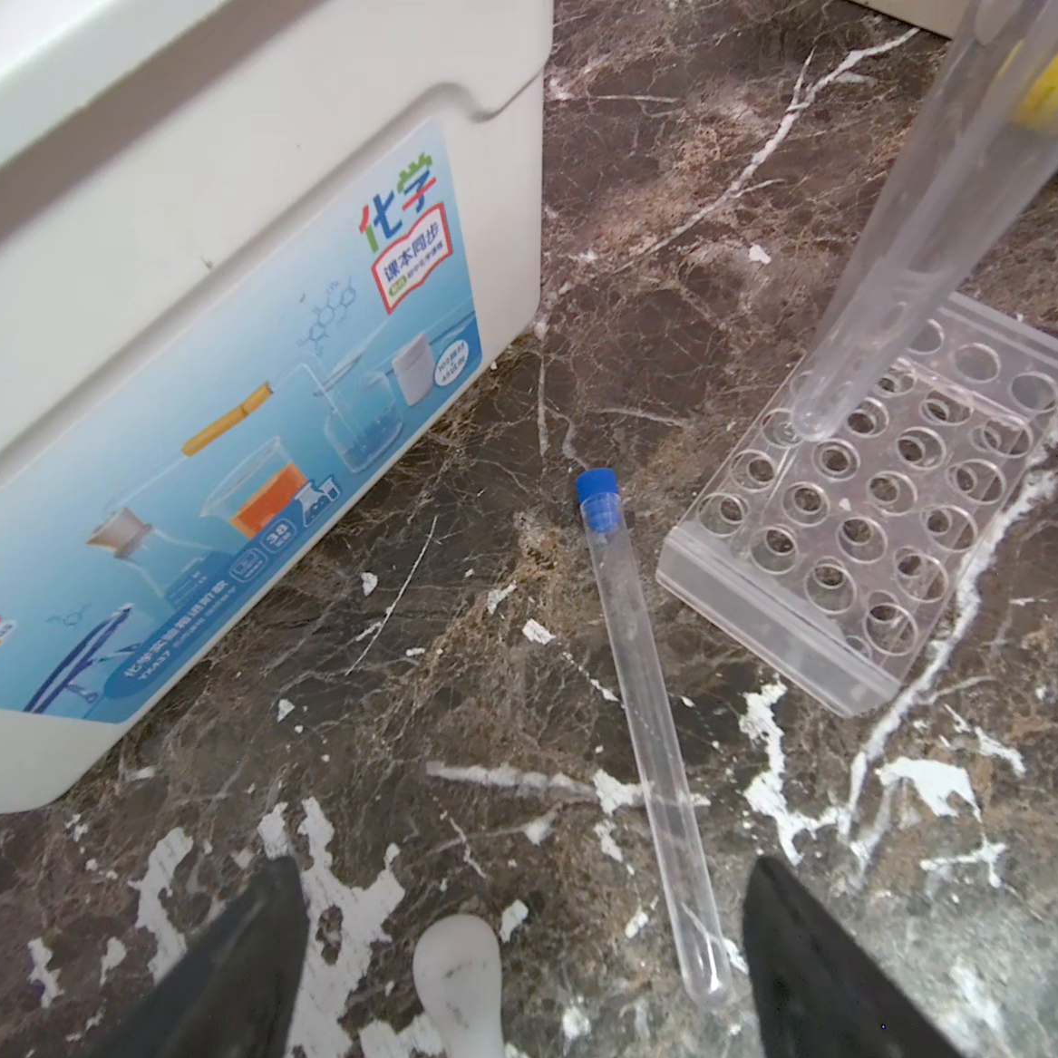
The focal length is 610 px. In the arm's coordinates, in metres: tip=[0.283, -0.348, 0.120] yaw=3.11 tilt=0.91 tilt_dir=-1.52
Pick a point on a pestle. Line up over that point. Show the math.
Pestle: pixel (457, 980)
Going straight down, the gripper lands at: (549, 871)
Offset right in the image: about -0.024 m
Offset up in the image: about -0.025 m
Image right, in the arm's axes = (cos(yaw), sin(yaw)) = (cos(3.11), sin(3.11)) = (-1.000, 0.032)
Image up, in the arm's axes = (-sin(yaw), cos(yaw)) = (-0.032, -1.000)
Move = offset right * image right + offset up * image up = -0.024 * (-1.000, 0.032) + (-0.025) * (-0.032, -1.000) = (0.025, 0.024) m
Goal = tip + move = (0.283, -0.348) + (0.025, 0.024) = (0.308, -0.324) m
Length of the move = sqrt(0.025^2 + 0.024^2) = 0.035 m
Lined up already (within 0.02 m)? 0.035 >= 0.02, so no
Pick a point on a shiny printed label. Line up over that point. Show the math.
Shiny printed label: pixel (160, 442)
Going straight down, the gripper lands at: (549, 871)
Offset right in the image: about -0.089 m
Offset up in the image: about 0.092 m
Image right, in the arm's axes = (cos(yaw), sin(yaw)) = (cos(3.11), sin(3.11)) = (-1.000, 0.032)
Image up, in the arm's axes = (-sin(yaw), cos(yaw)) = (-0.032, -1.000)
Move = offset right * image right + offset up * image up = -0.089 * (-1.000, 0.032) + 0.092 * (-0.032, -1.000) = (0.086, -0.095) m
Goal = tip + move = (0.283, -0.348) + (0.086, -0.095) = (0.369, -0.443) m
Length of the move = sqrt(0.086^2 + (-0.095)^2) = 0.128 m
Lined up already (within 0.02 m)? 0.128 >= 0.02, so no
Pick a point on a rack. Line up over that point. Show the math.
Rack: pixel (886, 490)
Going straight down, the gripper lands at: (549, 871)
Offset right in the image: about 0.112 m
Offset up in the image: about 0.102 m
Image right, in the arm's axes = (cos(yaw), sin(yaw)) = (cos(3.11), sin(3.11)) = (-1.000, 0.032)
Image up, in the arm's axes = (-sin(yaw), cos(yaw)) = (-0.032, -1.000)
Move = offset right * image right + offset up * image up = 0.112 * (-1.000, 0.032) + 0.102 * (-0.032, -1.000) = (-0.115, -0.098) m
Goal = tip + move = (0.283, -0.348) + (-0.115, -0.098) = (0.168, -0.446) m
Length of the move = sqrt((-0.115)^2 + (-0.098)^2) = 0.151 m
Lined up already (within 0.02 m)? 0.151 >= 0.02, so no
